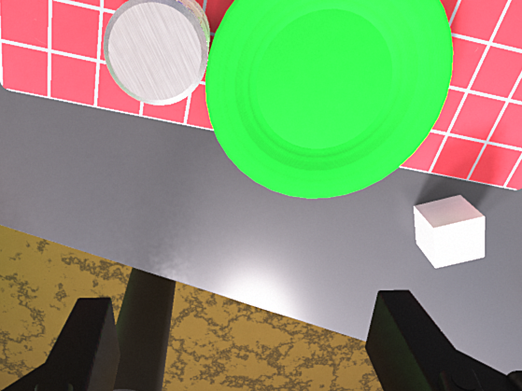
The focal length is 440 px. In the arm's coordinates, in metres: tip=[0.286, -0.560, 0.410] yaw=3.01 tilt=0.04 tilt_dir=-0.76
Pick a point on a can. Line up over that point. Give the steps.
Can: pixel (157, 48)
Where the gripper would land: (224, 80)
Offset right in the picture ≈ -0.045 m
Offset up in the picture ≈ 0.039 m
Picture right, in the arm's axes = (cos(yaw), sin(yaw)) = (cos(3.01), sin(3.01)) = (-0.991, 0.131)
Picture up, in the arm's axes = (-sin(yaw), cos(yaw)) = (-0.131, -0.991)
Move = offset right × picture right + offset up × picture up = -0.045 × (-0.991, 0.131) + 0.039 × (-0.131, -0.991) = (0.039, -0.045) m
Goal = tip + move = (0.286, -0.560) + (0.039, -0.045) = (0.325, -0.605) m
Distance to move = √(0.039² + (-0.045)²) = 0.060 m
Lined up before moving (within 0.02 m)? 0.060 ≥ 0.02, so no
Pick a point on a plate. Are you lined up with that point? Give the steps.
Plate: pixel (327, 89)
Where the gripper would land: (224, 80)
Offset right in the picture ≈ 0.095 m
Offset up in the picture ≈ -0.010 m
Picture right, in the arm's axes = (cos(yaw), sin(yaw)) = (cos(3.01), sin(3.01)) = (-0.991, 0.131)
Picture up, in the arm's axes = (-sin(yaw), cos(yaw)) = (-0.131, -0.991)
Move = offset right × picture right + offset up × picture up = 0.095 × (-0.991, 0.131) + (-0.010) × (-0.131, -0.991) = (-0.093, 0.022) m
Goal = tip + move = (0.286, -0.560) + (-0.093, 0.022) = (0.193, -0.538) m
Distance to move = √((-0.093)² + 0.022²) = 0.096 m
Lined up (within 0.02 m)? 0.096 ≥ 0.02, so no
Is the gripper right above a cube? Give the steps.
Cube: pixel (449, 230)
Where the gripper would land: (224, 80)
Offset right in the picture ≈ 0.221 m
Offset up in the picture ≈ -0.135 m
Picture right, in the arm's axes = (cos(yaw), sin(yaw)) = (cos(3.01), sin(3.01)) = (-0.991, 0.131)
Picture up, in the arm's axes = (-sin(yaw), cos(yaw)) = (-0.131, -0.991)
Move = offset right × picture right + offset up × picture up = 0.221 × (-0.991, 0.131) + (-0.135) × (-0.131, -0.991) = (-0.201, 0.163) m
Goal = tip + move = (0.286, -0.560) + (-0.201, 0.163) = (0.085, -0.397) m
Distance to move = √((-0.201)² + 0.163²) = 0.259 m
Lined up (within 0.02 m)? 0.259 ≥ 0.02, so no
